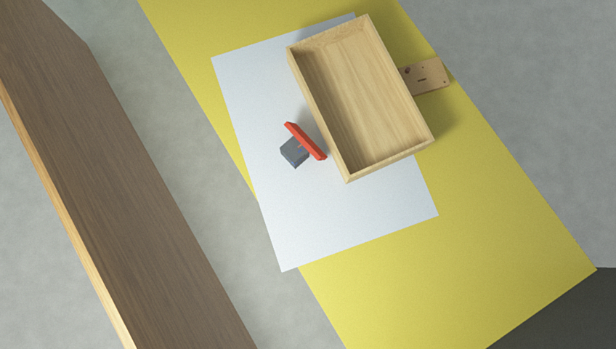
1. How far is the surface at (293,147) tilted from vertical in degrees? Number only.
90
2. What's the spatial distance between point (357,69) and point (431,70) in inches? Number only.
8
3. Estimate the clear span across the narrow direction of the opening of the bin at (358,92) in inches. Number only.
8
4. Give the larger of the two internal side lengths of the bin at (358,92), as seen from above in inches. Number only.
14
